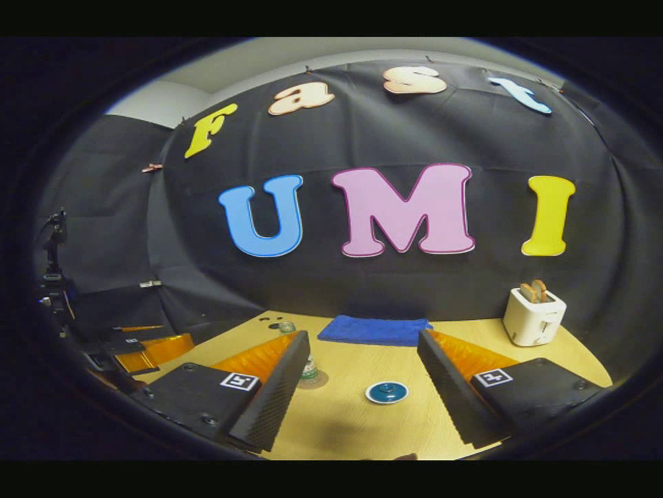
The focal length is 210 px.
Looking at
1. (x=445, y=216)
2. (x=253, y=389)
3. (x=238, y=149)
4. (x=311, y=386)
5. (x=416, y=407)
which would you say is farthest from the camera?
(x=238, y=149)

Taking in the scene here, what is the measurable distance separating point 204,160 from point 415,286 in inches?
36.76

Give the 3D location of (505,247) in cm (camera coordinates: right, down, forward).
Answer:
(48.5, -1.9, 43.4)

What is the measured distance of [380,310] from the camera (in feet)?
2.08

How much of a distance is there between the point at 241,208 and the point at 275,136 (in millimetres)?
305

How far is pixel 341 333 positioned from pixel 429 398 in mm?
394

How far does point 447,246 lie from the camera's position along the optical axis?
0.50m

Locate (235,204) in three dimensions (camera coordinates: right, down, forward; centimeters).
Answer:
(-34.6, -18.5, 67.1)

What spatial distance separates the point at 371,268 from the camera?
0.59m

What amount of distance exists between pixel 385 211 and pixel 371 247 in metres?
0.12

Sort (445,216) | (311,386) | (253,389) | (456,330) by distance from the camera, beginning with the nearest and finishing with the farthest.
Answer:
(253,389) < (311,386) < (445,216) < (456,330)

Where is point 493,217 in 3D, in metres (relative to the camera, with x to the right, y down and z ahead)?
(0.428, -0.110, 0.427)

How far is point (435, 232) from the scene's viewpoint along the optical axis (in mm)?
498

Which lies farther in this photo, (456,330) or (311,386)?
(456,330)

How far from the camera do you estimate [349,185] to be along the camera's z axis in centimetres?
53.2

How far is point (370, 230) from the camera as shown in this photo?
55.4 centimetres

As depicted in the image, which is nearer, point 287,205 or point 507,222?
point 507,222

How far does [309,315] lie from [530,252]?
82.5 cm

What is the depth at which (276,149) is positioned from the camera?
1.912 feet

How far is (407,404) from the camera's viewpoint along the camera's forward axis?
29.4cm

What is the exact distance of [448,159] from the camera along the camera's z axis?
432 millimetres

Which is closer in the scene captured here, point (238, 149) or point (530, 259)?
point (530, 259)

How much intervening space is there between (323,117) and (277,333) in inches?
33.91
